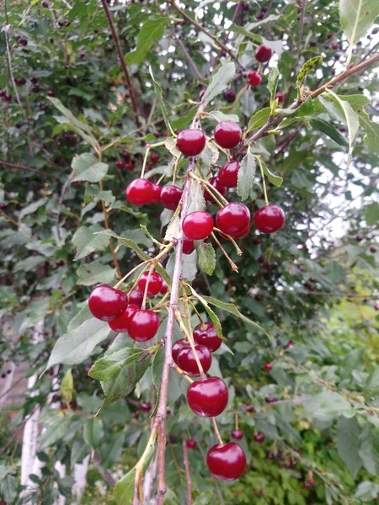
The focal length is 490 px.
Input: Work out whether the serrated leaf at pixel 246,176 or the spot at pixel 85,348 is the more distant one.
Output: The spot at pixel 85,348.
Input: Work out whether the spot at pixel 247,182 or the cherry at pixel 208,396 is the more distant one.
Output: The spot at pixel 247,182.
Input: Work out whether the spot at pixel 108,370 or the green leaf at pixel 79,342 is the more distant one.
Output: The green leaf at pixel 79,342.
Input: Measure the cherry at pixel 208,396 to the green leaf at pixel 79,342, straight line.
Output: I'd say 11.4 cm.
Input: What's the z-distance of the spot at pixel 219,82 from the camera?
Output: Estimated at 32.3 cm.
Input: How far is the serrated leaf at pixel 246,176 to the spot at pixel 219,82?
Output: Close to 9.9 cm.
